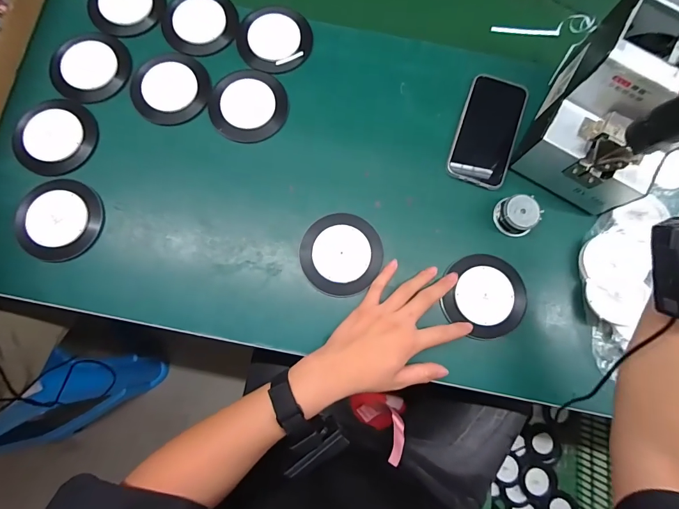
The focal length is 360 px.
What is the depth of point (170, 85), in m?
0.461
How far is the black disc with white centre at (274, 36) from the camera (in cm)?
48.9
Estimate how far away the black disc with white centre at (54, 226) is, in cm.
43.5
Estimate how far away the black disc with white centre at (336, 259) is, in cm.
44.1
